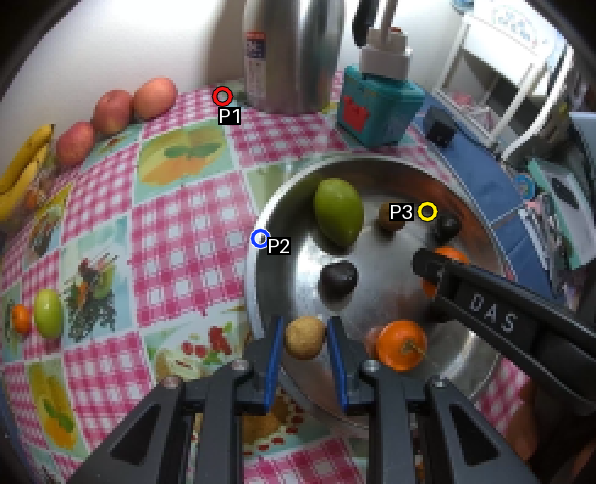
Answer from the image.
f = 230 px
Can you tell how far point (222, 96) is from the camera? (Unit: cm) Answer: The depth is 27.0 cm.
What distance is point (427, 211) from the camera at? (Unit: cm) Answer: The depth is 20.6 cm.
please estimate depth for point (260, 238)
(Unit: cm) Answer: About 14.8 cm.
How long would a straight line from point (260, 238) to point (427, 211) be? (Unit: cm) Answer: Approximately 17.0 cm.
